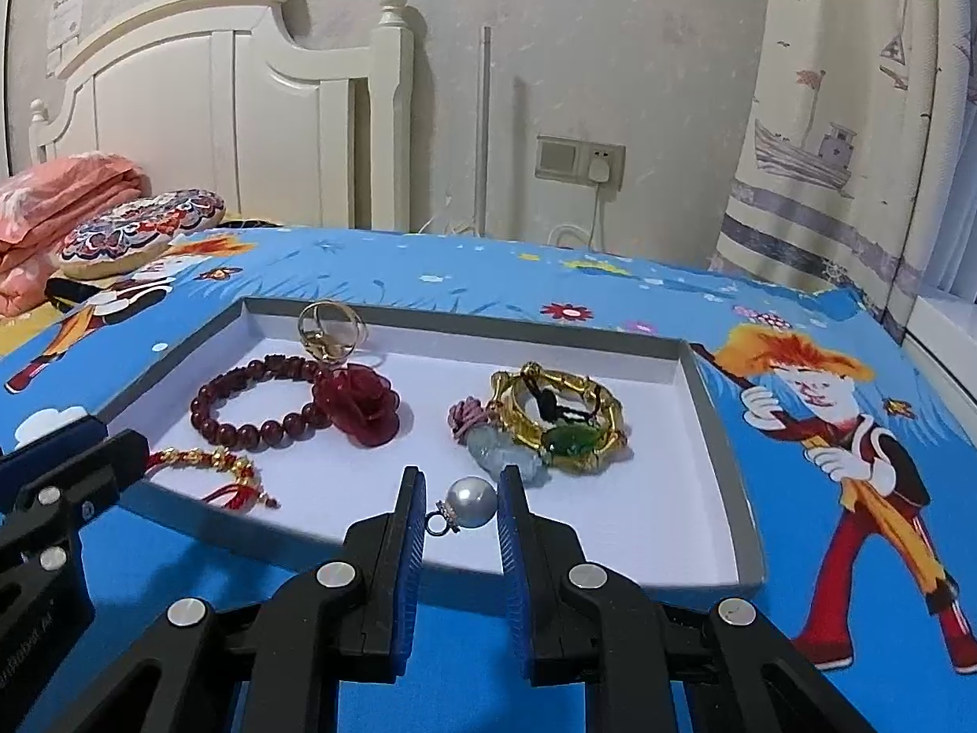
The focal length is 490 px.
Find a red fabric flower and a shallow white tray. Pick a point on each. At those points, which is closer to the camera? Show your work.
Red fabric flower: pixel (361, 404), depth: about 22.9 cm
Shallow white tray: pixel (654, 514), depth: about 19.3 cm
Depths: 19.3 < 22.9
Closer to the camera: shallow white tray
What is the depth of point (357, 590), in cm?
7.4
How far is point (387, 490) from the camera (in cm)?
20.5
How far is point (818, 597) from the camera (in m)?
0.145
